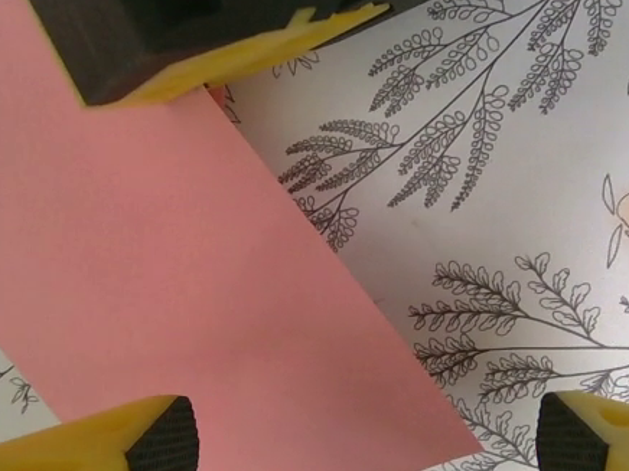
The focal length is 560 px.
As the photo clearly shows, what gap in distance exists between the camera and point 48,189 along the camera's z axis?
5.54 inches

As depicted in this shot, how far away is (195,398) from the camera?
0.449 feet

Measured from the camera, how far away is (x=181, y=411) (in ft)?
0.295

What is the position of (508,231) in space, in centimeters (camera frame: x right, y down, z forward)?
(4.3, -0.1, 12.1)

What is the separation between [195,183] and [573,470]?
96 mm

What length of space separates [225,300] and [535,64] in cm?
8.8

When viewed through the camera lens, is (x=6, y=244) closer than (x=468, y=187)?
No

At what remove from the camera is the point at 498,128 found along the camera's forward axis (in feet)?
0.393

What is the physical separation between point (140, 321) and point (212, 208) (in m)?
0.033

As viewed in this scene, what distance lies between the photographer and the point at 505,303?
0.402 ft

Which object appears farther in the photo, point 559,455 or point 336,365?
point 336,365

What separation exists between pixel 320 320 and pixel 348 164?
0.117ft

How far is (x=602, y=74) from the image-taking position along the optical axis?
114 mm

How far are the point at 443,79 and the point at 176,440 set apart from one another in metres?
0.088

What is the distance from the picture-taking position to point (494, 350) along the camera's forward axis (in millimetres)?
124

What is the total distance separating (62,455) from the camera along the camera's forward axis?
0.074 metres

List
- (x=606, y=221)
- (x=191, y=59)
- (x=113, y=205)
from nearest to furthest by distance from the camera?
(x=191, y=59), (x=606, y=221), (x=113, y=205)

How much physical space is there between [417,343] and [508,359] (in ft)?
0.067

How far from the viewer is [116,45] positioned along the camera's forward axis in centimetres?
6.3

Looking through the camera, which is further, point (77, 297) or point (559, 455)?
point (77, 297)

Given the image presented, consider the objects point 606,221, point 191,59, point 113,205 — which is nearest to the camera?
point 191,59

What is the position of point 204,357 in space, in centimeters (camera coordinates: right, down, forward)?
(-2.6, 2.9, 13.6)

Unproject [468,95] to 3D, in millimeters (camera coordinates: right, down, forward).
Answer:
(34, -31, 120)
